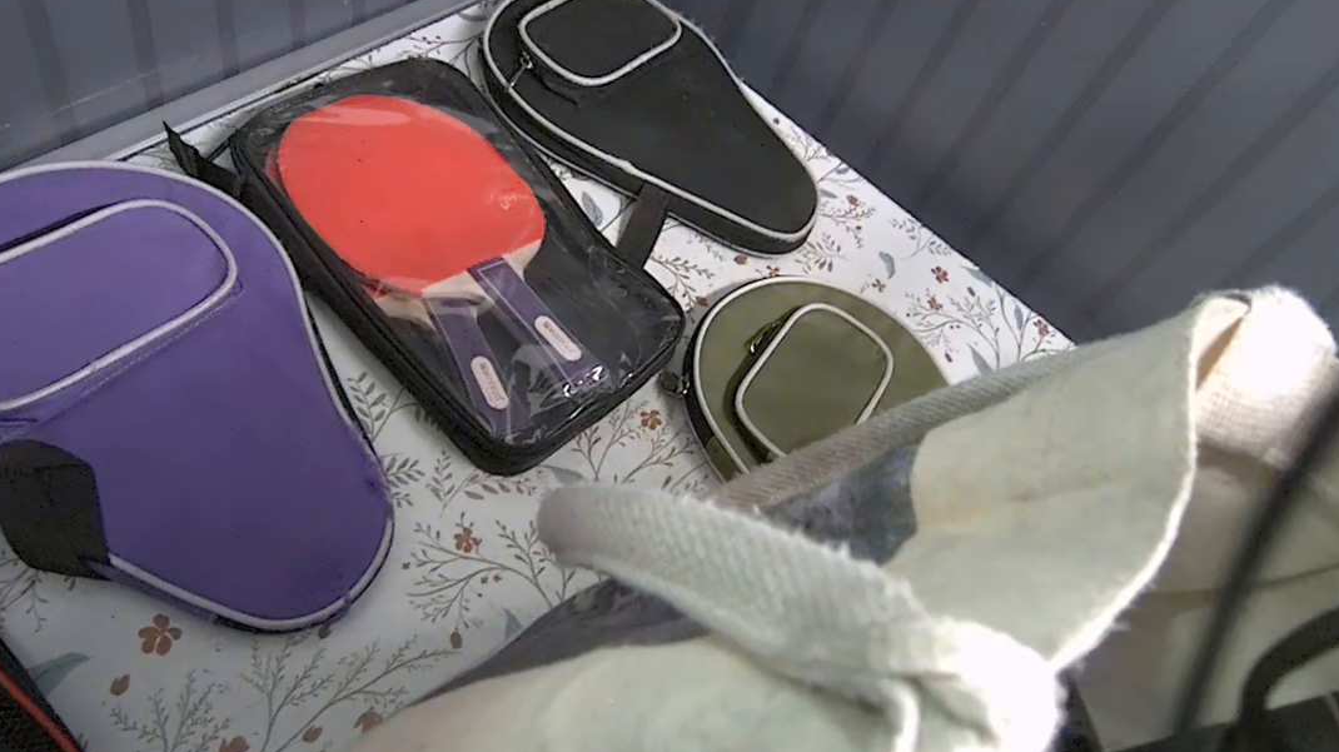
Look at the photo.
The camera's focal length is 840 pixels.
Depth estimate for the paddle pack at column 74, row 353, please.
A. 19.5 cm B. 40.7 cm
B. 40.7 cm
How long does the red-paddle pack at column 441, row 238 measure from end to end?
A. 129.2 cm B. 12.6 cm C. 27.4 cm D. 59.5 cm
C. 27.4 cm
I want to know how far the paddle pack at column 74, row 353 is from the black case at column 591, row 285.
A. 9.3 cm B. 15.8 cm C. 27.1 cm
C. 27.1 cm
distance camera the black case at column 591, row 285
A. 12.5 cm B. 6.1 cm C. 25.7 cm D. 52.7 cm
D. 52.7 cm
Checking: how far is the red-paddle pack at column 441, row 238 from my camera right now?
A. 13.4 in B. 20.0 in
B. 20.0 in
